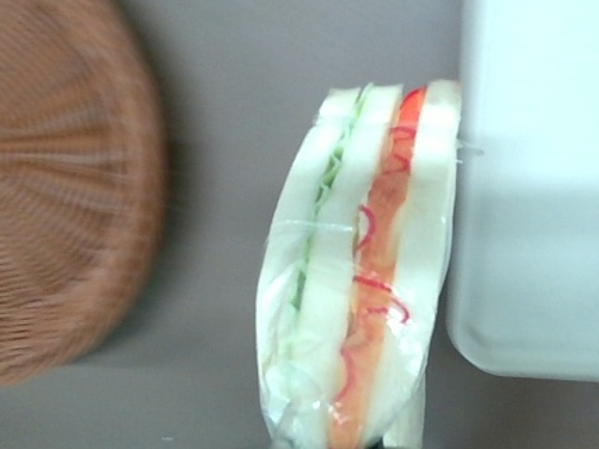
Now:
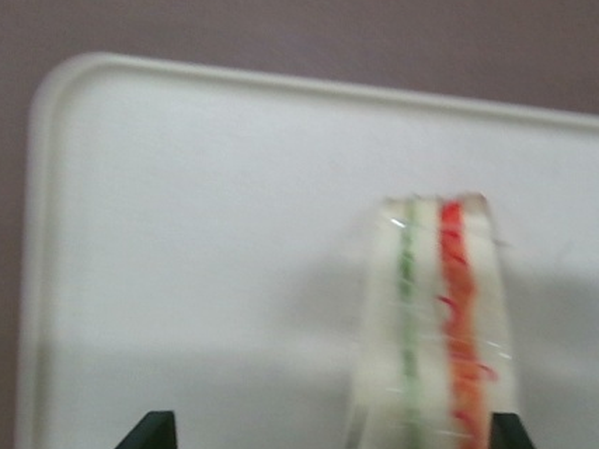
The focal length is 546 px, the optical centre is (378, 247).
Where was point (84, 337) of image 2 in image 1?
[501, 169]
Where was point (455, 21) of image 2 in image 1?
out of view
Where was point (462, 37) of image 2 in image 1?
out of view
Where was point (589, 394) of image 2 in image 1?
out of view
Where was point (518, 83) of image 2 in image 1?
out of view
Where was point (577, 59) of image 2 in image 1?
out of view
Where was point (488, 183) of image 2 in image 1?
out of view
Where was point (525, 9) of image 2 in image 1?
out of view
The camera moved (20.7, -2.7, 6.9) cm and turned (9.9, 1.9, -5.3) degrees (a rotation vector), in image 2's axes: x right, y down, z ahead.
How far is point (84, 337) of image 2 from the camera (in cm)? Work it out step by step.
Match in image 1: (501, 169)
Lens distortion: small
Corrected for the turn = (501, 169) rotated by (-9.9, -1.9, 5.3) degrees = (483, 275)
Disparity in x = 483 - 84 = 399 px
Pixels from centre = 483 - 378 = 105 px
Depth = (focal length * move right - pixels from centre * move ahead) / disparity = (546 * 20.7 - 105 * 6.9) / 399 = (11302.2 - 724.5) / 399 = 10577.7 / 399 = 26.5 cm
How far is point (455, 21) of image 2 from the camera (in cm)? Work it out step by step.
Match in image 1: out of view, so can't triangulate
Depth by eye ~ 23.8 cm
